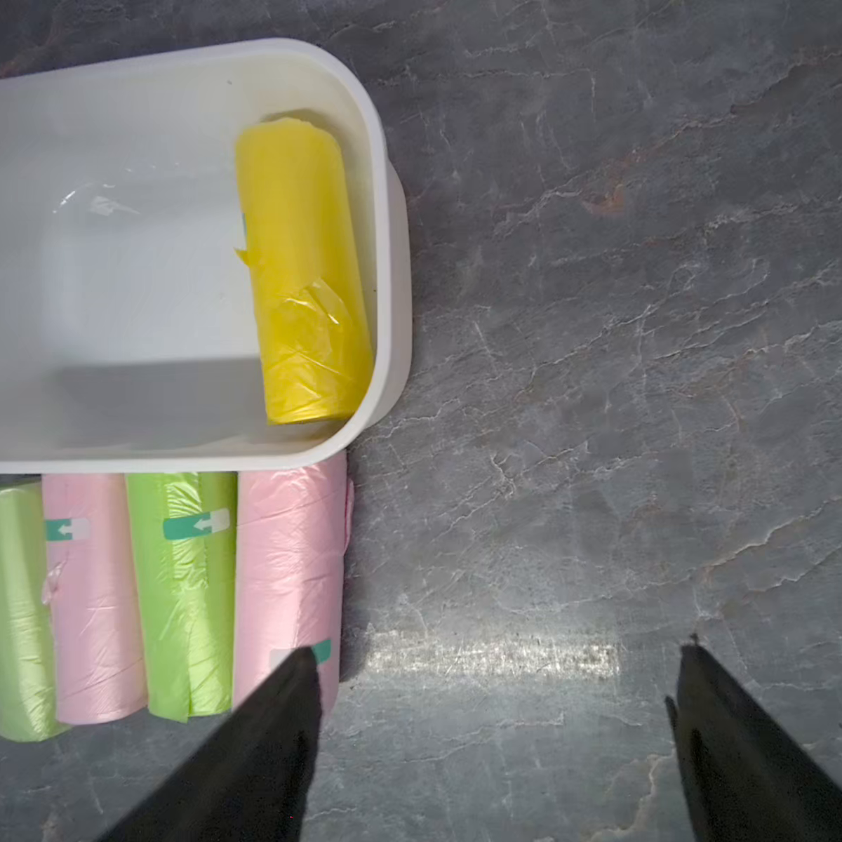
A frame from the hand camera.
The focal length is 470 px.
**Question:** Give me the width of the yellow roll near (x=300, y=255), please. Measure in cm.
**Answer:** Around 4.8 cm.

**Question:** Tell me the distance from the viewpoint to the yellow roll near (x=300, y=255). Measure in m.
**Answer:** Around 0.211 m.

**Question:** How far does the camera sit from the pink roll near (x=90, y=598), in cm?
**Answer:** Around 23.7 cm.

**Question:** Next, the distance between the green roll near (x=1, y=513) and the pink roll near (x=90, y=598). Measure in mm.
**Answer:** Around 62 mm.

